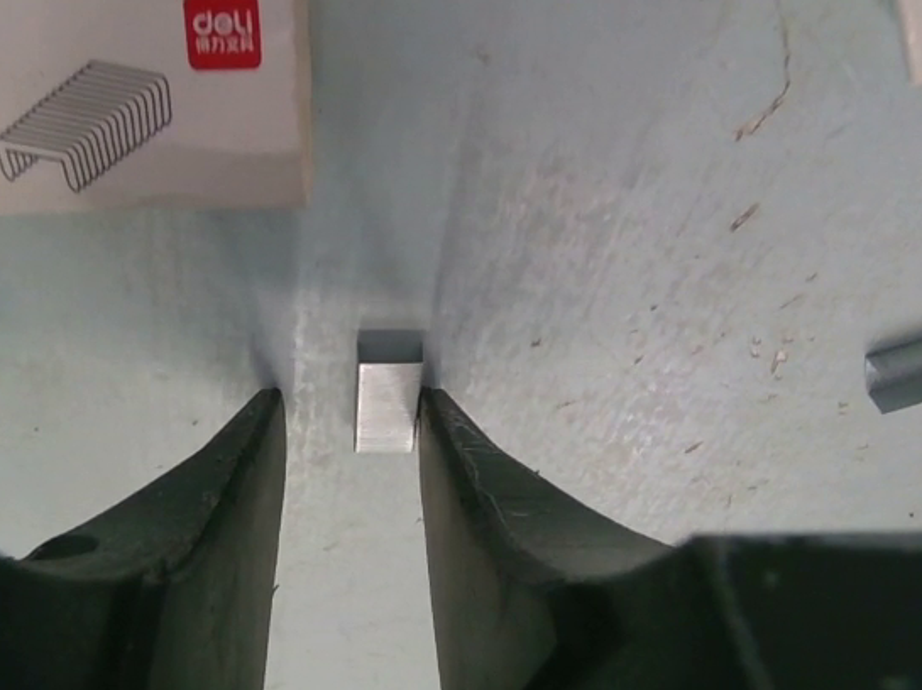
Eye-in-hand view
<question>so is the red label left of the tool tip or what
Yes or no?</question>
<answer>yes</answer>
